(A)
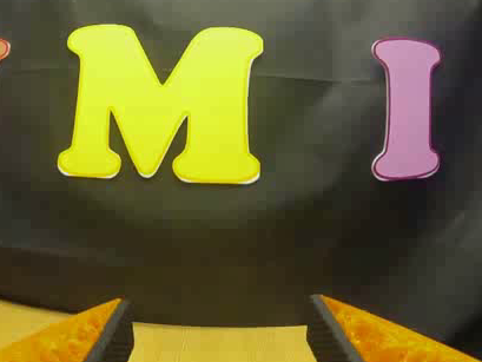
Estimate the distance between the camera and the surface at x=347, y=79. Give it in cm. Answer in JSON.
{"answer_cm": 70.6}
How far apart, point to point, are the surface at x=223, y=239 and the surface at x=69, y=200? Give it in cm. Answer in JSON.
{"answer_cm": 31.2}
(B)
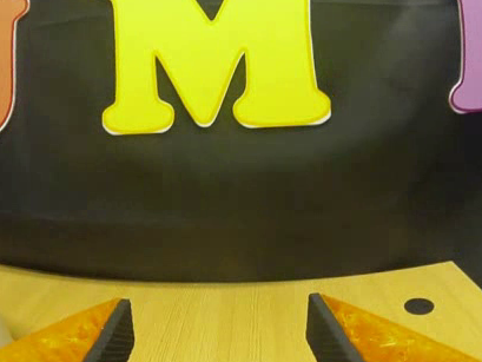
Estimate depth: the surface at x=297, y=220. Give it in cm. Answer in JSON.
{"answer_cm": 71.5}
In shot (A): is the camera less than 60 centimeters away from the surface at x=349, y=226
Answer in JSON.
{"answer": false}
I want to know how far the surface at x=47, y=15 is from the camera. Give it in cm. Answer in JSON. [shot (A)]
{"answer_cm": 64.4}
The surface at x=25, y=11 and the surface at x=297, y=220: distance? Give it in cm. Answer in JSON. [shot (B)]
{"answer_cm": 69.4}
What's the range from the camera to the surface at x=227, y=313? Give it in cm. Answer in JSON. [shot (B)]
{"answer_cm": 71.7}
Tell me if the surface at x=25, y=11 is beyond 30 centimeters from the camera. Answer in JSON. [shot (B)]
{"answer": true}
